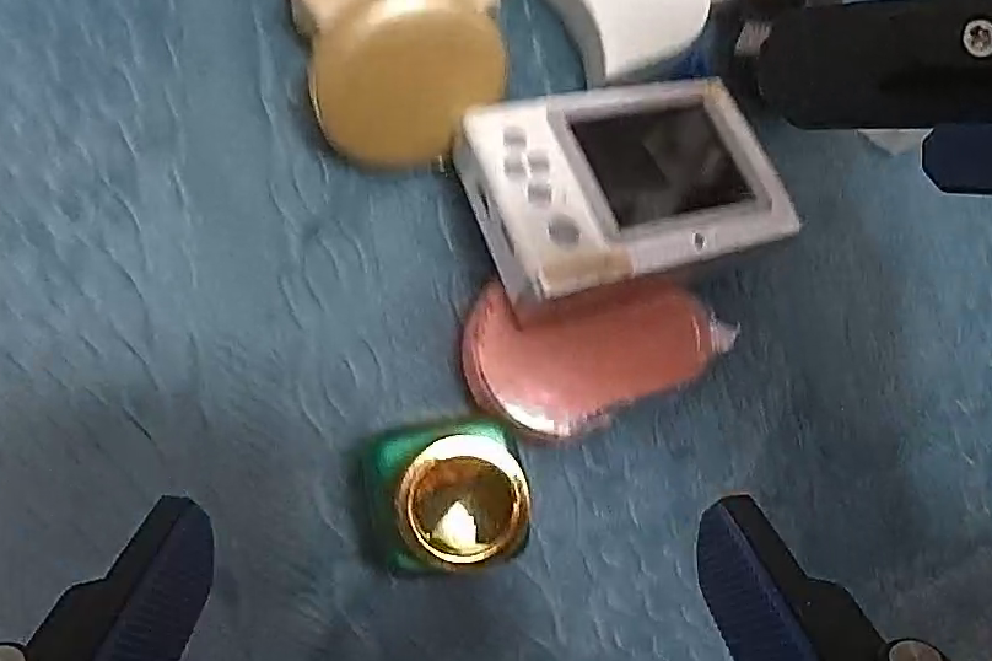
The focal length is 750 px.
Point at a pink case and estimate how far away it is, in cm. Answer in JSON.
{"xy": [576, 367], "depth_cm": 18.0}
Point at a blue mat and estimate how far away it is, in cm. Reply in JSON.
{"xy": [19, 221], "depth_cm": 18.1}
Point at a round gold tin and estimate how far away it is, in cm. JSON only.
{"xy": [402, 76], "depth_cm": 17.7}
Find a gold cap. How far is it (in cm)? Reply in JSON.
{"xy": [449, 508], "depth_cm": 16.7}
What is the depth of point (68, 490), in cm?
17.2
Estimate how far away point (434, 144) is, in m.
0.189
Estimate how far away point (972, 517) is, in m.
0.216
